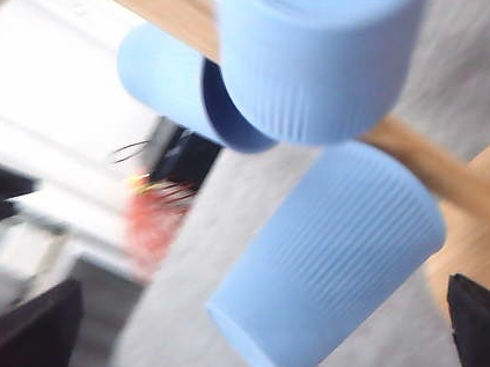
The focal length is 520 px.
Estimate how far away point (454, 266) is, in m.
0.349
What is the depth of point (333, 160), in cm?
26.8
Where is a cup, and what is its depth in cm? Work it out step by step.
Location: (360, 222)
Endpoints: (230, 344), (409, 172)
Apparent span = √((409 − 230)² + (344 − 172)²) = 248 px
Real span ≈ 12.0 cm
Distance = focal length × real span / apparent span = 520 × 12.0 / 248 = 25.2 cm
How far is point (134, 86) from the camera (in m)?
0.331
